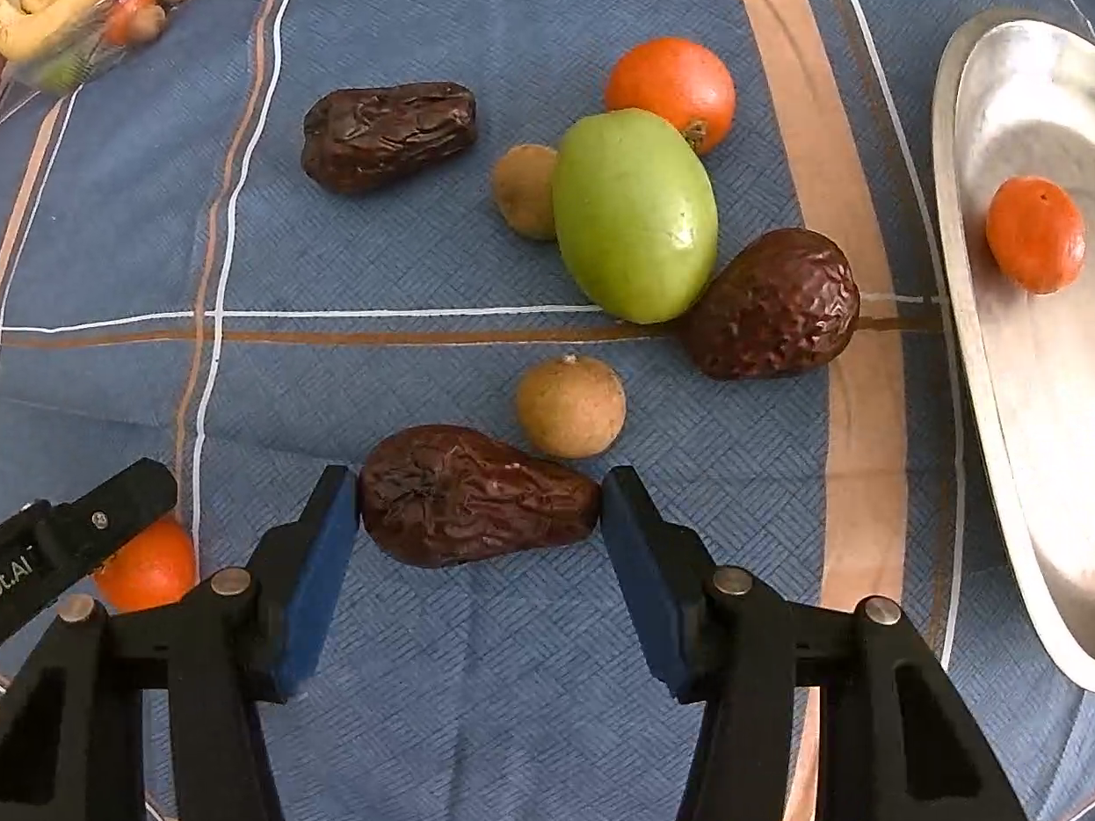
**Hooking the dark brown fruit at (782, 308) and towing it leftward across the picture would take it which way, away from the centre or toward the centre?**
toward the centre

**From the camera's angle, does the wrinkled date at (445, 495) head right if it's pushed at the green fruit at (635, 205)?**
yes

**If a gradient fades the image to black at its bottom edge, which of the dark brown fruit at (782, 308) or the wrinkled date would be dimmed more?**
the wrinkled date

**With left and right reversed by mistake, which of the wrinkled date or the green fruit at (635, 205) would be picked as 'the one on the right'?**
the wrinkled date

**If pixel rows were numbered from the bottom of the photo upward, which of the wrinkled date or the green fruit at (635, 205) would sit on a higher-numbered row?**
the green fruit

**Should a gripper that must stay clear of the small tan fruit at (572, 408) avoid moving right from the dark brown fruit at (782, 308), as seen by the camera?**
no

